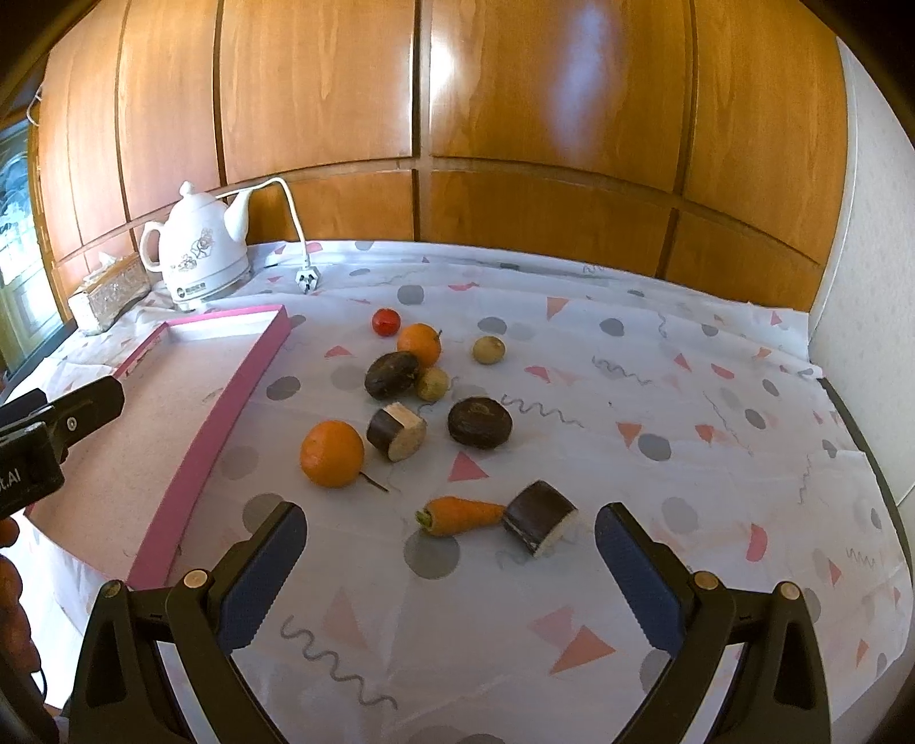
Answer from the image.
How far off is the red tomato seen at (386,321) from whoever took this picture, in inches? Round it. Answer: Close to 13 inches.
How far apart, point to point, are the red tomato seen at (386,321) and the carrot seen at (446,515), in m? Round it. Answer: ~0.21 meters
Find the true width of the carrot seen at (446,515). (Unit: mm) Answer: My estimate is 20 millimeters.
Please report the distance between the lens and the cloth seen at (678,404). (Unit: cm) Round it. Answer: Around 28 centimeters.
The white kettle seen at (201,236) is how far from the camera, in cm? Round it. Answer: 37 centimeters from the camera.
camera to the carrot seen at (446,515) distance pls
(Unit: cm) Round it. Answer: Close to 18 centimeters.
